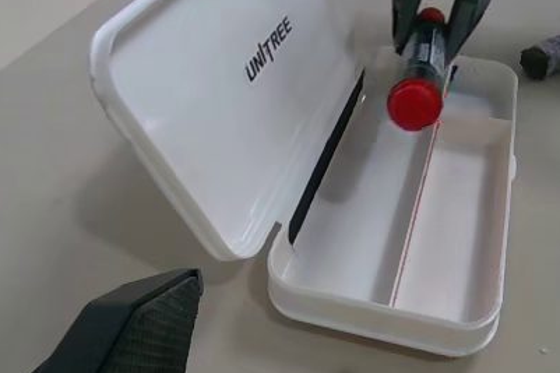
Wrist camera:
**Hey, how wide's the cap at (415, 99) in centimetres? Format: JSON**
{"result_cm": 2.2}

**Depth estimate for the lid at (225, 71), please. (Unit: centimetres) Format: JSON**
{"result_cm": 20.2}

**what's the real distance the lid at (225, 71) to the cap at (415, 99)
(Unit: centimetres) Format: JSON**
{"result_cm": 7.4}

**What's the distance from my viewpoint to the cap at (415, 99) in centimetres? Format: JSON**
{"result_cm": 21.7}

